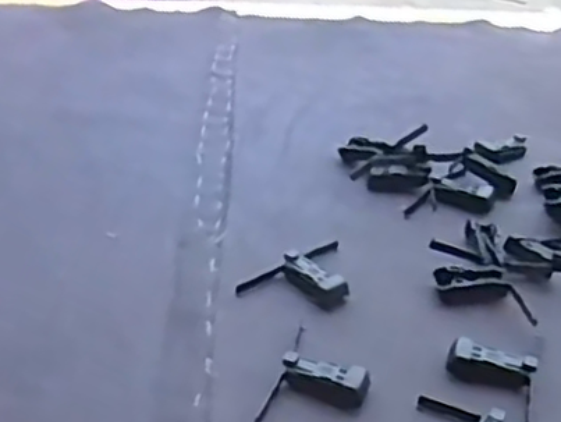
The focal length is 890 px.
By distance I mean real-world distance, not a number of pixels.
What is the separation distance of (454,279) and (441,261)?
0.028 m

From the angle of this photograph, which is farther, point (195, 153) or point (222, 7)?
point (222, 7)

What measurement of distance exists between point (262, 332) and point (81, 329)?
10.7 cm

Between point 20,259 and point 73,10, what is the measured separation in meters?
0.431

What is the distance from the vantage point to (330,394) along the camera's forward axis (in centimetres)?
49.1

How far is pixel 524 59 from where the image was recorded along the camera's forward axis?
0.885 m

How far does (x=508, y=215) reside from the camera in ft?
2.131

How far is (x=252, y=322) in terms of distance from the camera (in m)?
0.540

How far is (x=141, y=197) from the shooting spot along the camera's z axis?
0.645 m

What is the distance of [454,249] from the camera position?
59.5 centimetres

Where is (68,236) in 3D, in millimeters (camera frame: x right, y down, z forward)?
(-144, 17, 606)

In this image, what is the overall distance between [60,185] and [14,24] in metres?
0.312

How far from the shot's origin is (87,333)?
52.9 cm

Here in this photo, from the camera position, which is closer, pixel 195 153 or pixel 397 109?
pixel 195 153

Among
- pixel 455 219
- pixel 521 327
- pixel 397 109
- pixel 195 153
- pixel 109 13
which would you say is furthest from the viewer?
pixel 109 13

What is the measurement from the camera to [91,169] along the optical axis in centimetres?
67.3

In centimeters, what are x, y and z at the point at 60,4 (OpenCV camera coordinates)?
(-23.6, -22.2, 94.9)

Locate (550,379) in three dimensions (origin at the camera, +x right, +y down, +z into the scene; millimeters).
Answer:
(154, 96, 507)

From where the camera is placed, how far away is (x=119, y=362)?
510 millimetres

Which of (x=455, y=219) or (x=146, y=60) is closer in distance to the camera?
(x=455, y=219)

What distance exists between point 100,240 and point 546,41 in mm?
550

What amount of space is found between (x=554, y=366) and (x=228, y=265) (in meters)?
0.212

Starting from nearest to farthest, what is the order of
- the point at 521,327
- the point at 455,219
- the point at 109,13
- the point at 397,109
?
the point at 521,327
the point at 455,219
the point at 397,109
the point at 109,13
